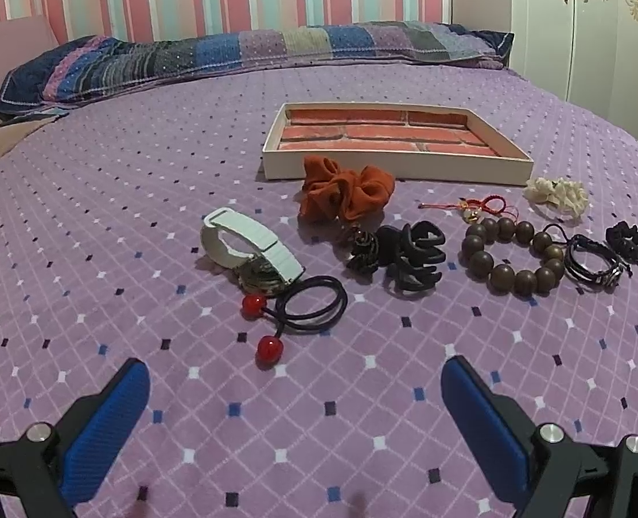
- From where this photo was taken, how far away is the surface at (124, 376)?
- That's 91 millimetres.
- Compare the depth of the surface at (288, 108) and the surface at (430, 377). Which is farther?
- The more distant is the surface at (288, 108).
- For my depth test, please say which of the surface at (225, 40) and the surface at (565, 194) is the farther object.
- The surface at (225, 40) is deeper.
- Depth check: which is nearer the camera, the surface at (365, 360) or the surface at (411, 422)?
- The nearer one is the surface at (411, 422).
